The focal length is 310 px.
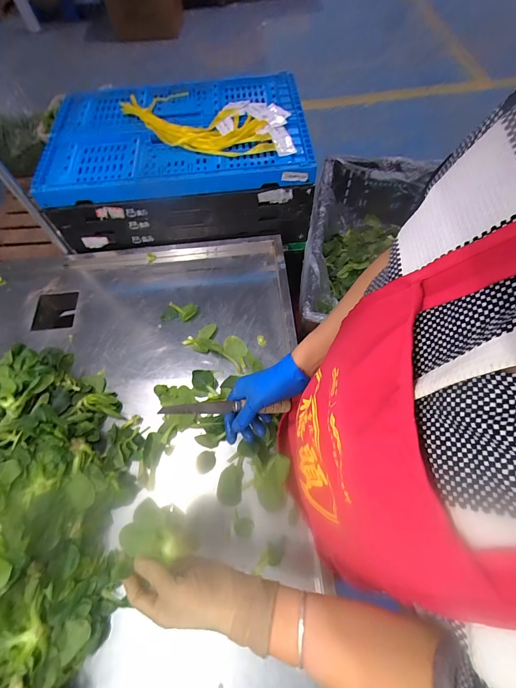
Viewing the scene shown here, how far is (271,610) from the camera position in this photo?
1.088ft

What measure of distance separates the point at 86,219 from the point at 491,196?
2.331ft

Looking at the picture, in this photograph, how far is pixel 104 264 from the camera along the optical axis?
736mm

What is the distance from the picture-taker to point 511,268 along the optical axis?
168 millimetres

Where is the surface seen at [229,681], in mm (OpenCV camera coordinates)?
(-40, 466, 424)

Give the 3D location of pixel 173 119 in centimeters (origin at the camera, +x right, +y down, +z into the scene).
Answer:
(-18.4, -48.6, 65.7)

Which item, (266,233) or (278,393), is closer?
(278,393)

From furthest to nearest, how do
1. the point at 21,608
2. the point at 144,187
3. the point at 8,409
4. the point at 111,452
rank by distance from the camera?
the point at 144,187, the point at 111,452, the point at 8,409, the point at 21,608

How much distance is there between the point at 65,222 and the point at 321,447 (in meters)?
0.692

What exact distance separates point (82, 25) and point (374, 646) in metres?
2.857

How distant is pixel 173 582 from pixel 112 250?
2.194 ft

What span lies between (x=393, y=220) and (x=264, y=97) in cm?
54.6

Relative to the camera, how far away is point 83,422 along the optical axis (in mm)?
532

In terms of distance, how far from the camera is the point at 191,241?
0.723 metres

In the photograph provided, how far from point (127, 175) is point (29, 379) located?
0.425 m

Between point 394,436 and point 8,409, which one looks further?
point 8,409

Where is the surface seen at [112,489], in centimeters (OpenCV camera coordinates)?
(-23.5, 23.5, 49.3)

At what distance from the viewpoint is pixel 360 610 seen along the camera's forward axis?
1.050ft

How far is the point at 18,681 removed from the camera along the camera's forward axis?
0.373 meters

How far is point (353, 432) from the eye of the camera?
23.0 centimetres

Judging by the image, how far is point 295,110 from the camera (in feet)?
2.147

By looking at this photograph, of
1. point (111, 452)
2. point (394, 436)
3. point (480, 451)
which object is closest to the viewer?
point (480, 451)
